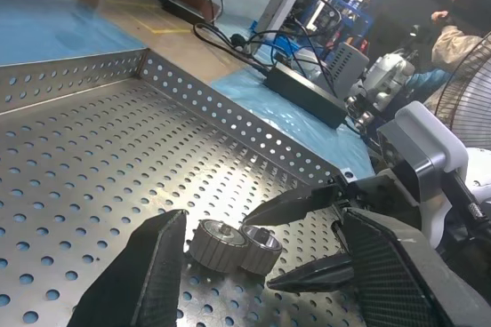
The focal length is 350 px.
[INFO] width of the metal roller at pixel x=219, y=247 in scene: 3.6cm
